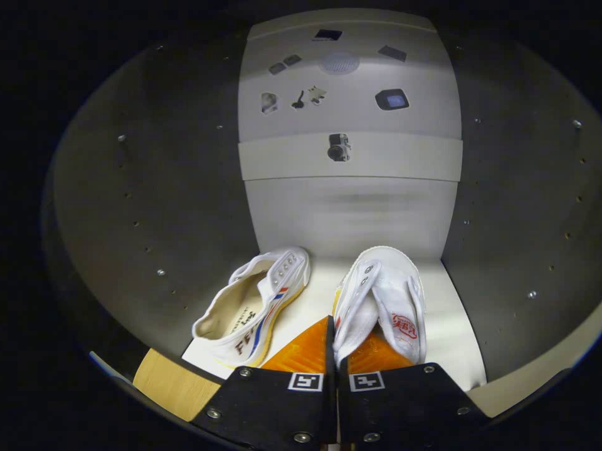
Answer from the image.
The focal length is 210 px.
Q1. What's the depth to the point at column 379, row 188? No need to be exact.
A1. 28 cm

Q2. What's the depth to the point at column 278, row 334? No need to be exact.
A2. 22 cm

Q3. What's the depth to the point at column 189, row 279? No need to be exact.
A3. 22 cm

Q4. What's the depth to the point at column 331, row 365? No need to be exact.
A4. 7 cm

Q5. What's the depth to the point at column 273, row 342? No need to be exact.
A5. 21 cm

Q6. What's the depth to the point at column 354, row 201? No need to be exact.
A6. 30 cm

